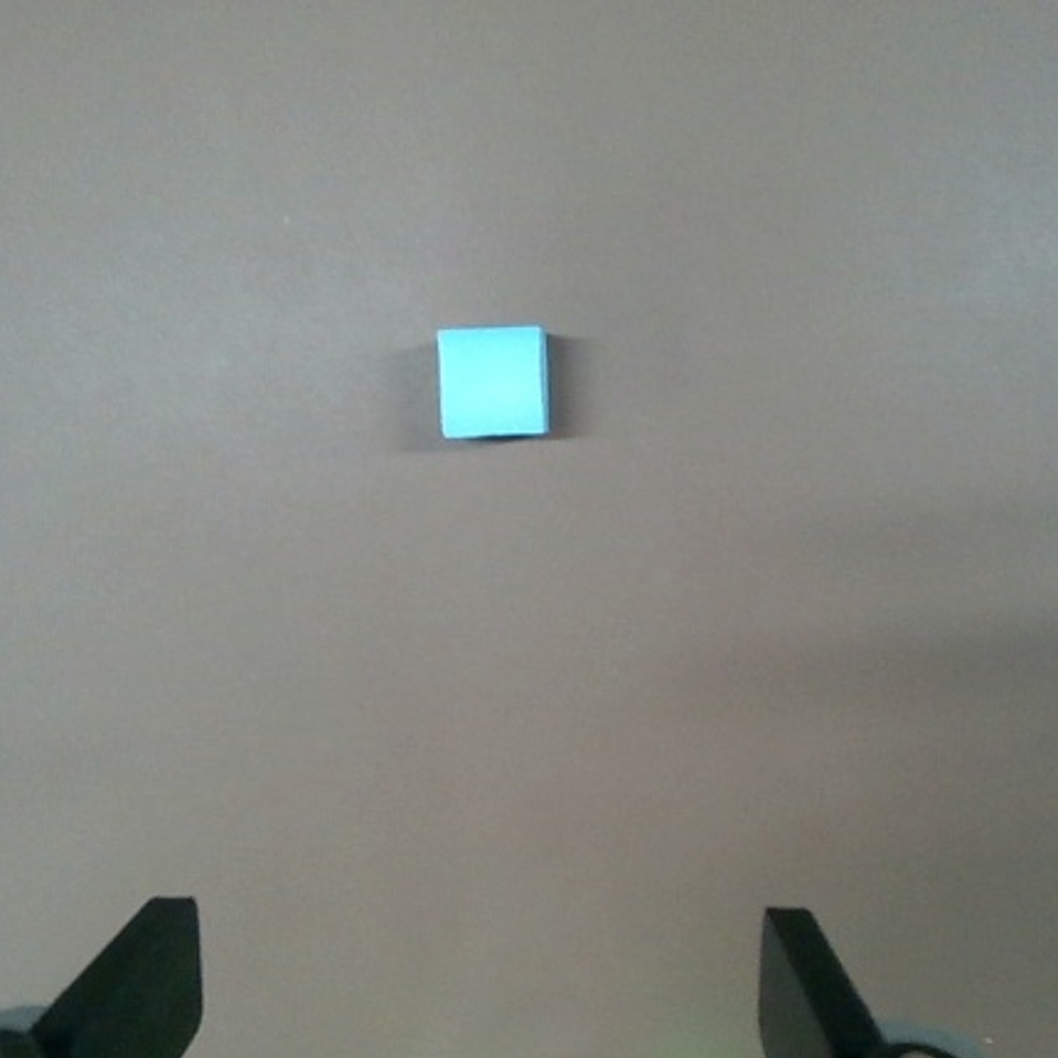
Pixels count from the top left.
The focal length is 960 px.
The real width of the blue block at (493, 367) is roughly 6 cm.
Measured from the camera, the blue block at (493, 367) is 54 cm away.
